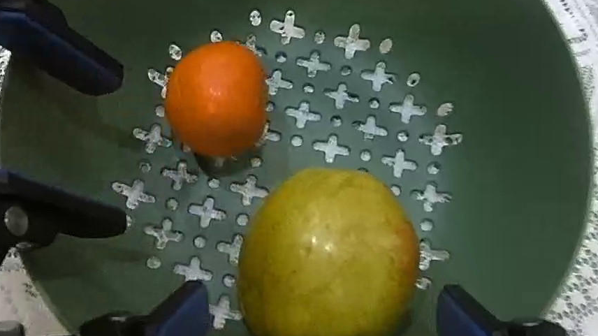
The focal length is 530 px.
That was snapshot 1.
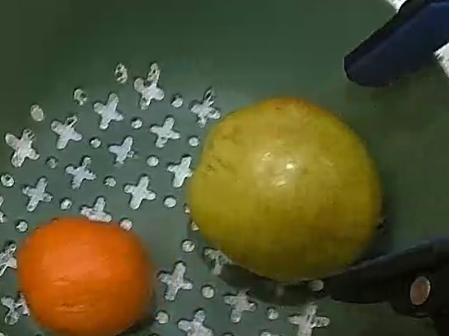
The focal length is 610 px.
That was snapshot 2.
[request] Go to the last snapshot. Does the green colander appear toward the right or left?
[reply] left
